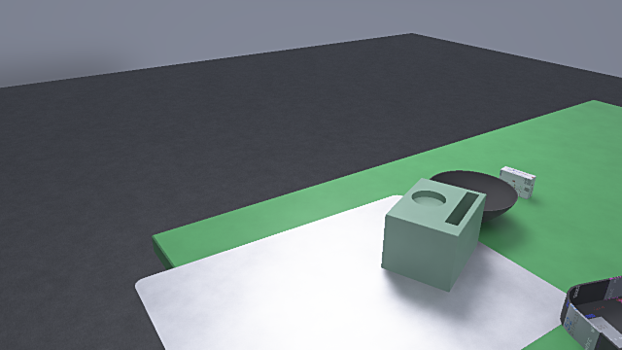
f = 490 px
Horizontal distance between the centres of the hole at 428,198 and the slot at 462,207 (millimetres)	44
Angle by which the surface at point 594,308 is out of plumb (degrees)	90
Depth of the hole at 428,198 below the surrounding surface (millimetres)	10
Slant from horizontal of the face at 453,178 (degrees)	58
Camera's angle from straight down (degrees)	64
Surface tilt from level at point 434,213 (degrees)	0
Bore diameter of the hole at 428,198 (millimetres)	44
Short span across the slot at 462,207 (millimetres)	16
